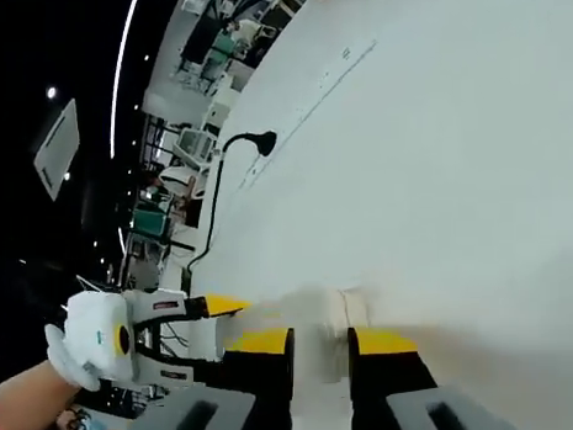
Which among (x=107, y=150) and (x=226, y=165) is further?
(x=107, y=150)

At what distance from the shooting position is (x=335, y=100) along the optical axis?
0.803 ft

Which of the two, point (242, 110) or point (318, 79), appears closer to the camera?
point (318, 79)

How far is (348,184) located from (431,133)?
0.249 ft

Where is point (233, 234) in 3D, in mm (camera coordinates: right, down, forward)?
(-88, 33, 426)

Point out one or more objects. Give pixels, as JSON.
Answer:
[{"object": "cutlery case", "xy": [327, 312]}]

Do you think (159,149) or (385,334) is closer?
(385,334)

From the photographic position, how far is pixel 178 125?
5934 mm

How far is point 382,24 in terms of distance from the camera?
20.6 cm

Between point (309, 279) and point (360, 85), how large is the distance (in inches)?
6.99

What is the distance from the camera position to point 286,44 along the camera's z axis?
1.799ft

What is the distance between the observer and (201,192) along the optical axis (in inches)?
92.61

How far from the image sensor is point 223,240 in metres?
0.476

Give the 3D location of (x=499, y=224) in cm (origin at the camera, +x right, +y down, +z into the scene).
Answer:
(9.1, 0.5, 8.5)

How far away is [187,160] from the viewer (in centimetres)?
237.7

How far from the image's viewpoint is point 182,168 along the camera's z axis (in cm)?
238.7

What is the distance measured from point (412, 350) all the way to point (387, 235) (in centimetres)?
7.7

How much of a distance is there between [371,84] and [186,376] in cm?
31.7
